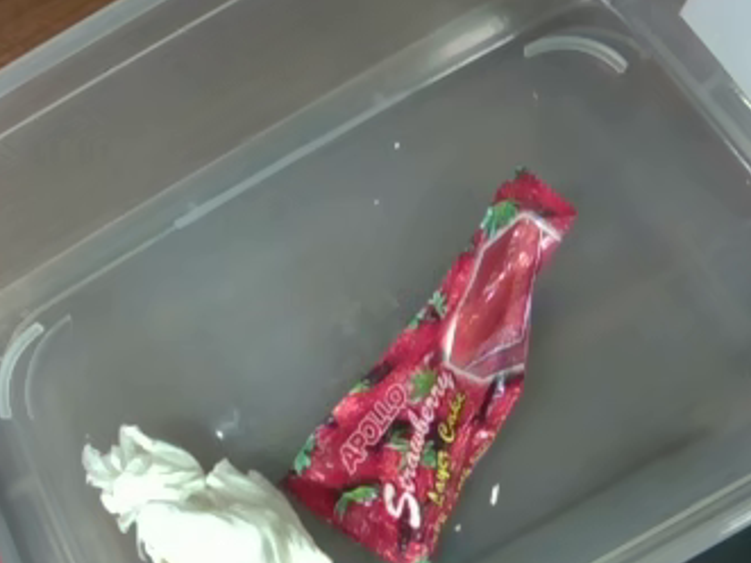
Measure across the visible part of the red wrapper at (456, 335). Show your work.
Physical span ≈ 13.4 cm
Edge pixels: (351, 534), (539, 179)
Span in the image = √((539 − 351)² + (534 − 179)²) = 402 px
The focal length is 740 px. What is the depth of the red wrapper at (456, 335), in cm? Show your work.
Depth = focal length × physical span / span in the image = 740 × 13.4 / 402 = 24.7 cm
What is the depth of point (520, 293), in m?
0.25
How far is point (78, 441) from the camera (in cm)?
27.3
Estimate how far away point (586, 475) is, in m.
0.24
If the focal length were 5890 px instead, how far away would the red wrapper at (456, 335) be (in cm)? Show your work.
Depth = focal length × physical span / span in the image = 5890 × 13.4 / 402 = 196.3 cm
